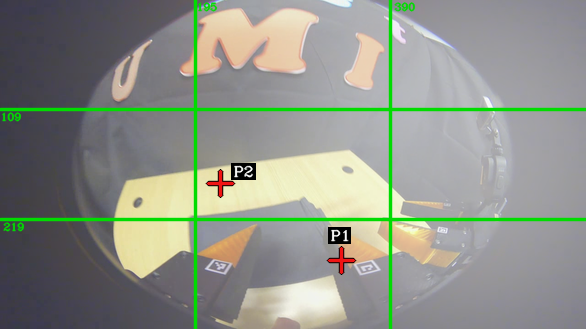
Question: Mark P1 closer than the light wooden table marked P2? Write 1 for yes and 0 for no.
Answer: 1

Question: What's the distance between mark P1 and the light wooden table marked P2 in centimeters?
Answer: 47.3 centimetres

